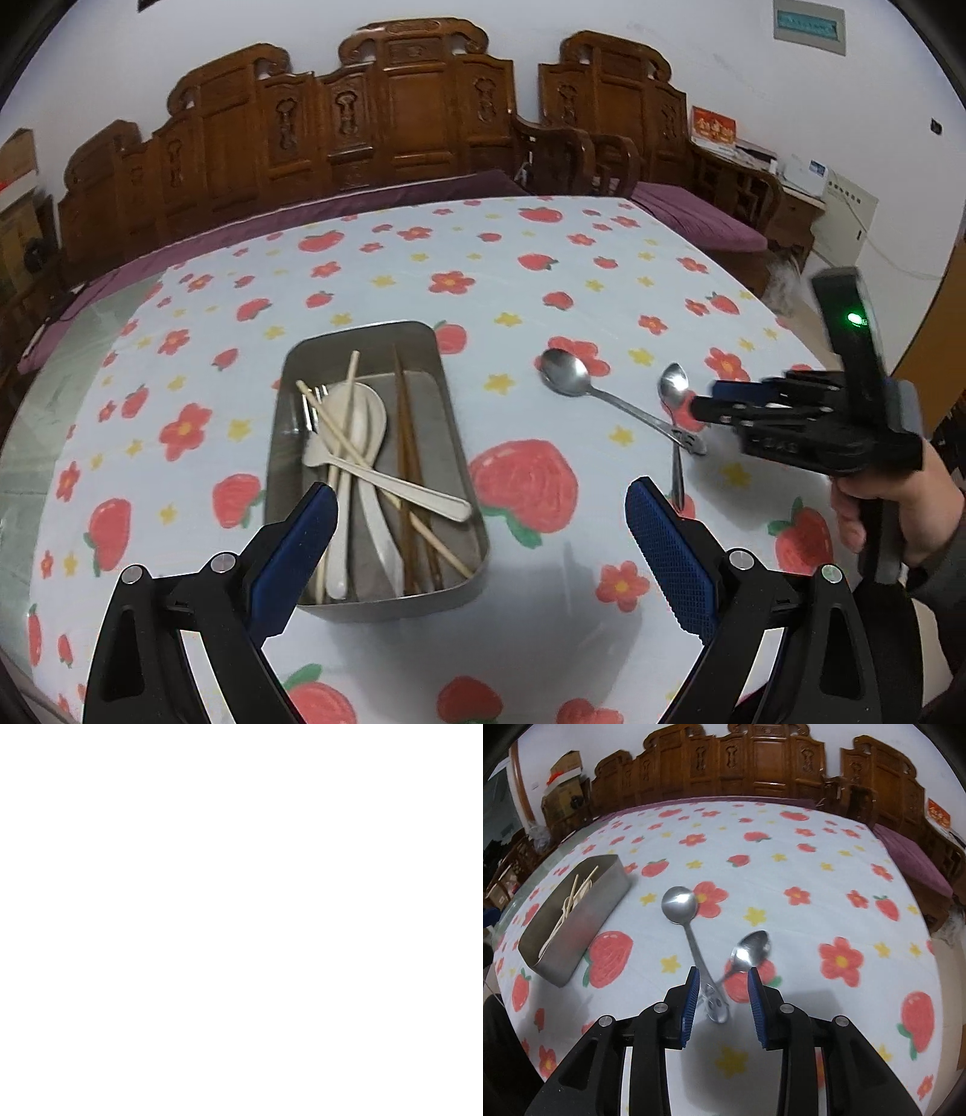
Which sits further from the lens, the large spoon seen at (679,904) or the small spoon seen at (752,947)?
large spoon
Looking at this photo, what's the depth of the surface at (689,1066) (cm)?
12.0
Can you measure the surface at (689,1066) to the surface at (588,981) (cm)?
15.1
